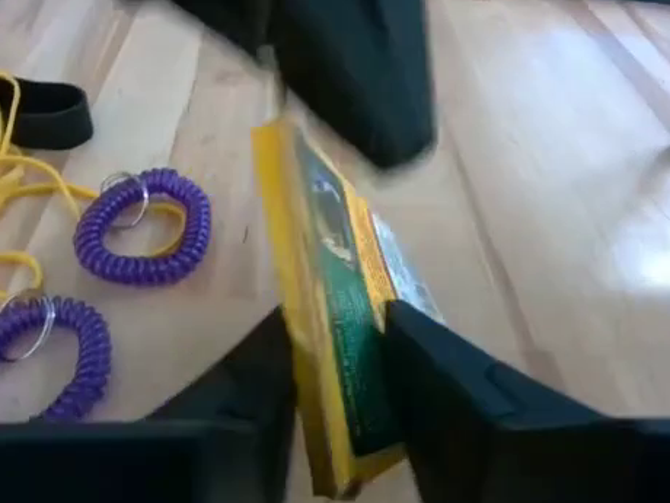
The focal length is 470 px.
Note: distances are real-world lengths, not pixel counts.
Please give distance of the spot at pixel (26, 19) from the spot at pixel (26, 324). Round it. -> 22 centimetres
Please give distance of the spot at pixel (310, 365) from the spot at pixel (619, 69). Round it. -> 36 centimetres
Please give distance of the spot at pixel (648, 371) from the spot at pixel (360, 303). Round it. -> 14 centimetres
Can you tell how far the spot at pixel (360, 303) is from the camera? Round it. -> 10 centimetres
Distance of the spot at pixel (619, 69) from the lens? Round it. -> 34 centimetres
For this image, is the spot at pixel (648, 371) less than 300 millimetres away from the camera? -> Yes
